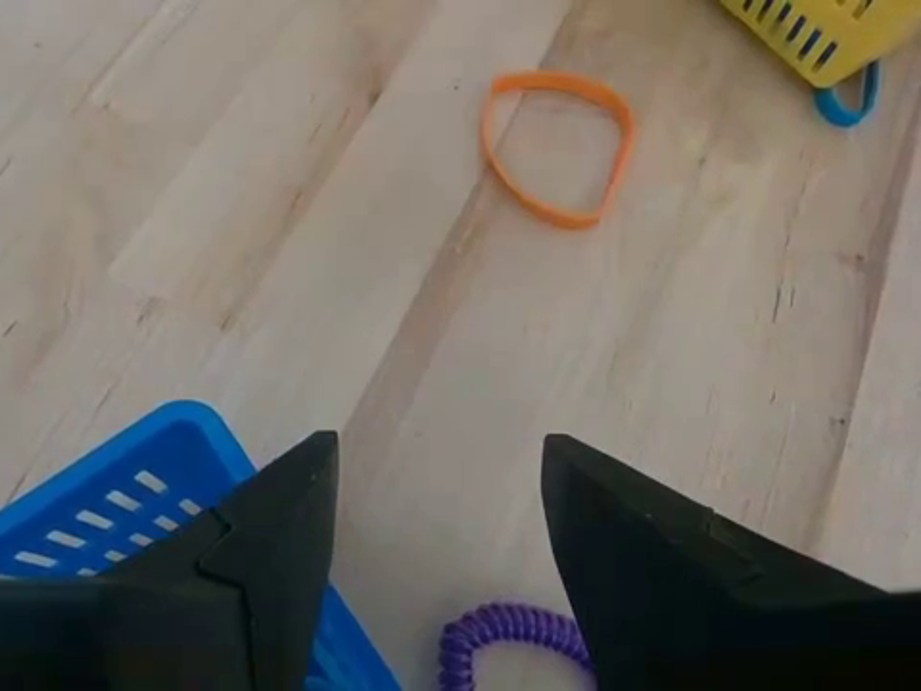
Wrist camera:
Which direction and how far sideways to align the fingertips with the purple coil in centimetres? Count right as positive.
2.0

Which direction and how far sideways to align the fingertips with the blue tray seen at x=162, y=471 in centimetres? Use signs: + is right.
-6.2

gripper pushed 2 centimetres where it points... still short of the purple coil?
Yes.

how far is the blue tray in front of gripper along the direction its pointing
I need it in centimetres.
2.4

